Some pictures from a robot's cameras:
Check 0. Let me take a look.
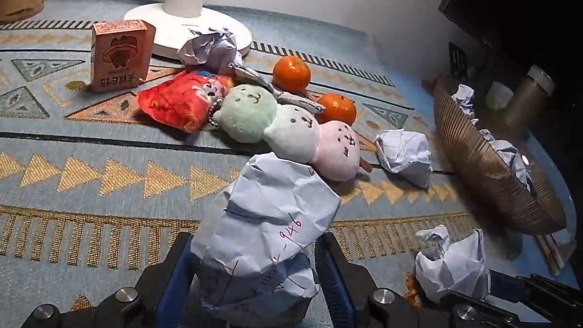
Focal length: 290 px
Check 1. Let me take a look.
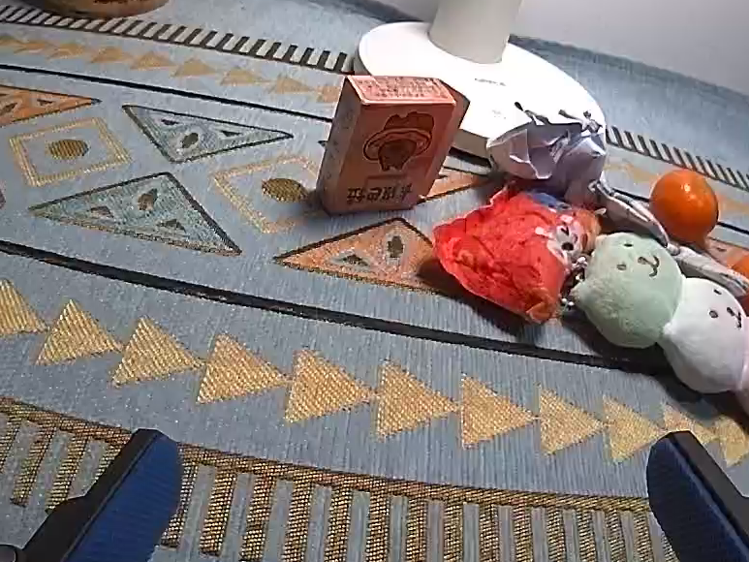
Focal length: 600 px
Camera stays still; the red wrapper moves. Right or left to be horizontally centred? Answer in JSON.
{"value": "left"}
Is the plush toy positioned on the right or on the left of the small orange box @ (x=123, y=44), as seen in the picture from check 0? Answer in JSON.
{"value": "right"}
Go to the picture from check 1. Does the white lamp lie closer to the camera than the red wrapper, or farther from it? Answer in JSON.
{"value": "farther"}
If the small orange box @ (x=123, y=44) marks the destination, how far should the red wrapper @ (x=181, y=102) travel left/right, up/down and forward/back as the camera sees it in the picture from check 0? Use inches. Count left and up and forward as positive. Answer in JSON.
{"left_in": 1.8, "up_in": 1.8, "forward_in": -0.4}
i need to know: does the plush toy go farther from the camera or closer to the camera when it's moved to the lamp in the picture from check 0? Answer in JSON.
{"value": "farther"}
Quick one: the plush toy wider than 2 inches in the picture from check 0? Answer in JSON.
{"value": false}
